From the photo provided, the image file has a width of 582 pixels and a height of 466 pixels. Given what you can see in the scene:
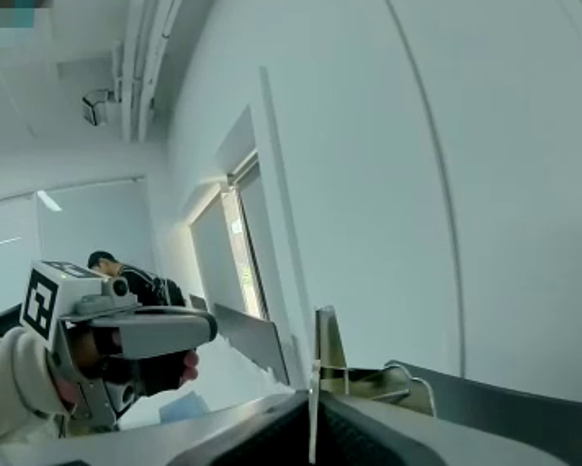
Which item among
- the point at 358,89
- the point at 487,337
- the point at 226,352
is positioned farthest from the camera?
the point at 226,352

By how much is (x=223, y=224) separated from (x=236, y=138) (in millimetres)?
771

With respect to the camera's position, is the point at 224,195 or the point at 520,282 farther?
the point at 224,195

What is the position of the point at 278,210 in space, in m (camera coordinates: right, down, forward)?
(-0.039, -0.073, 0.788)

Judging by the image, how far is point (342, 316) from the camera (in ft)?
2.071

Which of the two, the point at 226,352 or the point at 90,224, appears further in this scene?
the point at 90,224

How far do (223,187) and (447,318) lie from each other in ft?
4.957

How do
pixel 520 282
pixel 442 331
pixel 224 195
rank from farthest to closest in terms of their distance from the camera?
pixel 224 195 → pixel 442 331 → pixel 520 282

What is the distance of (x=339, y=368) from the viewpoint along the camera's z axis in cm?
12.4

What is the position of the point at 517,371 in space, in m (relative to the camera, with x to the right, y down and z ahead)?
(0.371, 0.217, 0.269)

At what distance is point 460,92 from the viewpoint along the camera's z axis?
331 millimetres

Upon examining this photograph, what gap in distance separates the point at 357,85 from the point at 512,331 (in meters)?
0.566

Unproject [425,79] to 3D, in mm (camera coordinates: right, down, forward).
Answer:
(232, -282, 377)

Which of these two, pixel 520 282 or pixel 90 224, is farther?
pixel 90 224

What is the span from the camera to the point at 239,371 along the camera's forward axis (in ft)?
3.096

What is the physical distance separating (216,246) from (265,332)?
127.4 cm

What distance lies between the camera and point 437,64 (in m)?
0.353

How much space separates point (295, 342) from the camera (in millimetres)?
807

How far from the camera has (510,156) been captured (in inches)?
11.08

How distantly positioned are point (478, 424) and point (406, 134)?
49.1cm

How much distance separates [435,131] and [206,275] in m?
2.348

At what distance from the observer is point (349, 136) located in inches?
21.47

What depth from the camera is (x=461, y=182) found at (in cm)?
35.1
